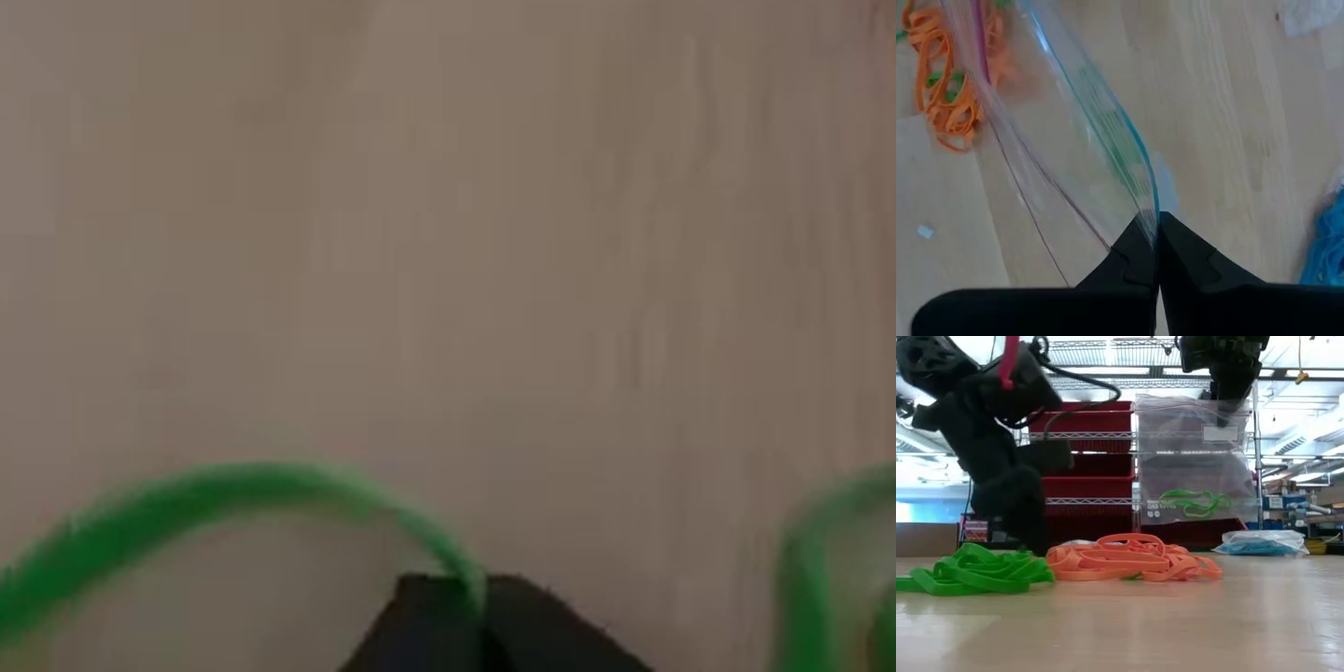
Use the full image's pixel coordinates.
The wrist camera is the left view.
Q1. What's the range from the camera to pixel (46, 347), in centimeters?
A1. 11.7

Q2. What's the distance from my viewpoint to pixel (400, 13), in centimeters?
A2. 12.8

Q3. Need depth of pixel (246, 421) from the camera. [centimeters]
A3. 11.5

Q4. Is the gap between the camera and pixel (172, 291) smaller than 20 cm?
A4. Yes.

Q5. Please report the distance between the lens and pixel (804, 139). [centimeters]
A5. 12.3

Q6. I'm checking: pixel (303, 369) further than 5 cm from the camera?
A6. Yes.

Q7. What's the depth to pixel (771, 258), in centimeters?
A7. 12.0

